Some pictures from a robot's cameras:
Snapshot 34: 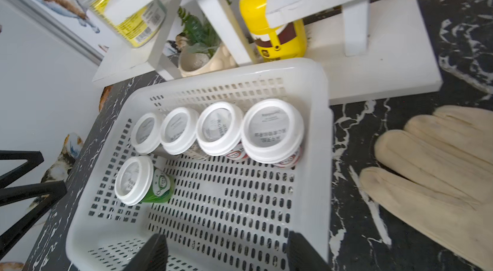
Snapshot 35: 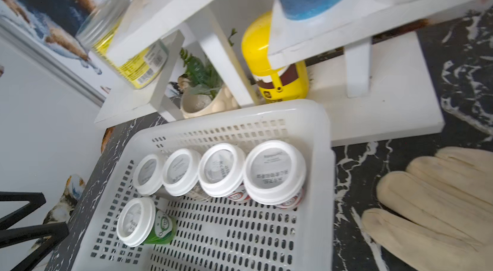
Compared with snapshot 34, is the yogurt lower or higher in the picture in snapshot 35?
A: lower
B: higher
A

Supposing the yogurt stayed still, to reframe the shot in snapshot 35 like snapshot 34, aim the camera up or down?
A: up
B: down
B

